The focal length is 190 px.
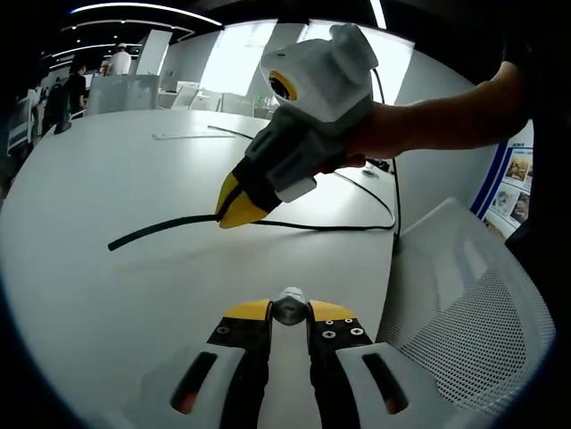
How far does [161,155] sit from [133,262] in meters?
0.274

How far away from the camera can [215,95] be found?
3.369m

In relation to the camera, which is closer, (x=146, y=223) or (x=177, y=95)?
(x=146, y=223)

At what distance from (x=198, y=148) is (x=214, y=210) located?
258 millimetres

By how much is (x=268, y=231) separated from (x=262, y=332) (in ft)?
0.579

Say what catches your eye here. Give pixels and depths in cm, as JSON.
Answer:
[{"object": "gland", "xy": [289, 307], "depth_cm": 11.5}]

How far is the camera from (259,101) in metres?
2.889

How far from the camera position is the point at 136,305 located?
0.100 metres

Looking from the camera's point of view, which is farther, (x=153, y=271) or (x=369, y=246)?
(x=369, y=246)

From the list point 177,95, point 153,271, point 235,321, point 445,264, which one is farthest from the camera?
point 177,95

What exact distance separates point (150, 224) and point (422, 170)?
8.490 feet

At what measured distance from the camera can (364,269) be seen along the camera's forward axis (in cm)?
24.8

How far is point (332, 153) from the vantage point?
5.36 inches

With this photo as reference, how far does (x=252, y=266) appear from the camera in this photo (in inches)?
7.33

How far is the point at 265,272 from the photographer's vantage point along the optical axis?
0.187m

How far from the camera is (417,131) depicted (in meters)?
0.133

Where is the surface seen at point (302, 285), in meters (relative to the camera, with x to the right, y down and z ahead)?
(0.014, 0.072, 0.189)

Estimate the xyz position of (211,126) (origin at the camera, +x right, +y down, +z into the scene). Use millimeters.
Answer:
(-311, -361, 650)
